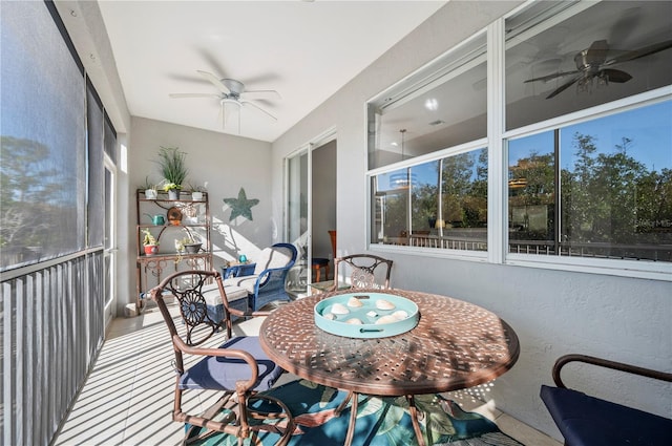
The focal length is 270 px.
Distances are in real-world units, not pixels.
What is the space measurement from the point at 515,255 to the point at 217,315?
3024 mm

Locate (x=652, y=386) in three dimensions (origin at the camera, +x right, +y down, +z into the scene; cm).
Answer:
(154, 80, 129)

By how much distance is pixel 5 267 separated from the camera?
1.18m

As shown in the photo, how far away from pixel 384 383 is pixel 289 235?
4499 mm

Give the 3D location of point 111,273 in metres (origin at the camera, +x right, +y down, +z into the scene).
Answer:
(-3.12, 0.70, 3.70)

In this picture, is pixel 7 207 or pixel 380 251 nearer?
pixel 7 207

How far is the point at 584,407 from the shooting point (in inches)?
43.4

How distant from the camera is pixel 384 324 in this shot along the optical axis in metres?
1.18

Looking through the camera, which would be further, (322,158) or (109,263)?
(322,158)

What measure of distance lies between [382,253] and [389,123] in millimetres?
1440

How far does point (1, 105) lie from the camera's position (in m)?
1.12

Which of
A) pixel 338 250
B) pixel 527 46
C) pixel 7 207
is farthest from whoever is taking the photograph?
pixel 338 250

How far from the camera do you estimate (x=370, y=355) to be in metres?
1.03

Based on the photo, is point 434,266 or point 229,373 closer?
point 229,373

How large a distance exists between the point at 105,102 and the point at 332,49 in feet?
8.39

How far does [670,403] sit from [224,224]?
549cm

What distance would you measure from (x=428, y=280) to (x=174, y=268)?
430cm

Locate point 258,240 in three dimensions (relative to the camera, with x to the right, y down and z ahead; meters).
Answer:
(-1.61, 0.37, 5.54)

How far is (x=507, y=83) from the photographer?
6.12 feet

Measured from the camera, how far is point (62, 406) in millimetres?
1751

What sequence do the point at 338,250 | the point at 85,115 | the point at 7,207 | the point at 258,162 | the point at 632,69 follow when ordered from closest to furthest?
the point at 7,207 → the point at 632,69 → the point at 85,115 → the point at 338,250 → the point at 258,162

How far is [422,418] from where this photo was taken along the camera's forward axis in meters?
1.75

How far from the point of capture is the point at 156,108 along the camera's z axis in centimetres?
407
